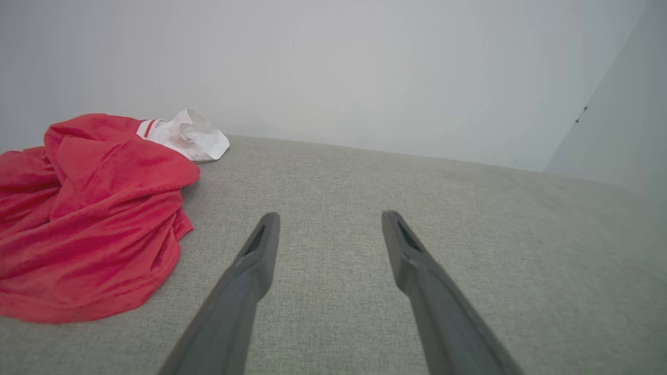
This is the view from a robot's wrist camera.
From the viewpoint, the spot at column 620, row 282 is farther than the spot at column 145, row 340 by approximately 9.2 cm.
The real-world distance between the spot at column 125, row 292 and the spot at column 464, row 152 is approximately 75.2 cm.
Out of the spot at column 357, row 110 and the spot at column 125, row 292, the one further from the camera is the spot at column 357, row 110.
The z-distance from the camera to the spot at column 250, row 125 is 64.8 cm.
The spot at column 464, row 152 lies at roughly 71.1 cm from the camera.
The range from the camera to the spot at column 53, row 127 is 22.6 cm.
